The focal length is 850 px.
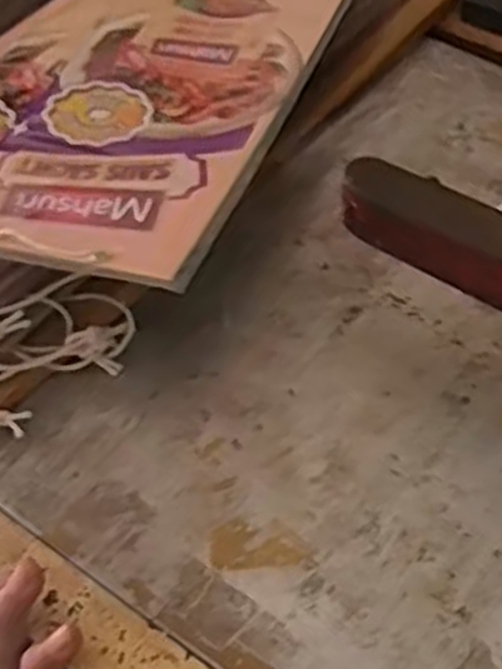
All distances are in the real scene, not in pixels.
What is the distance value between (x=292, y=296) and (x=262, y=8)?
18.8 centimetres

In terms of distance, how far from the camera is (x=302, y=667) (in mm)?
334

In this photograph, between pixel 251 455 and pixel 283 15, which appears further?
pixel 283 15

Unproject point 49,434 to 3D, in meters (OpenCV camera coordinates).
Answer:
(-0.095, 0.049, 0.422)

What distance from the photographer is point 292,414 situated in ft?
1.351

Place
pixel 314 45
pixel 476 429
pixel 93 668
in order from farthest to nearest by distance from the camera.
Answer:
1. pixel 314 45
2. pixel 476 429
3. pixel 93 668

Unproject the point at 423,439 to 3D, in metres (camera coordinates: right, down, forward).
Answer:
(0.081, 0.050, 0.391)

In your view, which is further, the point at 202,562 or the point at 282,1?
the point at 282,1

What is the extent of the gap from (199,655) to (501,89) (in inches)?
15.19

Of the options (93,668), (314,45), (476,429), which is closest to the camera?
(93,668)

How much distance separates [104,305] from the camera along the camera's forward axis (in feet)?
1.491

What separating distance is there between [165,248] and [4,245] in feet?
0.243

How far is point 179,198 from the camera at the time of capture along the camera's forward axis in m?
0.424

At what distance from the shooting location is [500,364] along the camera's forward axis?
41.3 centimetres

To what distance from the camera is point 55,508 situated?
398 millimetres

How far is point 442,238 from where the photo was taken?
0.370 m

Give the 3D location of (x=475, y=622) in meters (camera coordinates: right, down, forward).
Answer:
(0.092, 0.120, 0.334)

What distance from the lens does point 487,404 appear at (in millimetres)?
399

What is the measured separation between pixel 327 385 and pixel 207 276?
95mm

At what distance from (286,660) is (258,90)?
0.985 ft

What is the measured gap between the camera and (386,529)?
1.201ft

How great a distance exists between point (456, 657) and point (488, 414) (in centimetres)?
11.9

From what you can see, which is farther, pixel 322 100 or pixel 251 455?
pixel 322 100
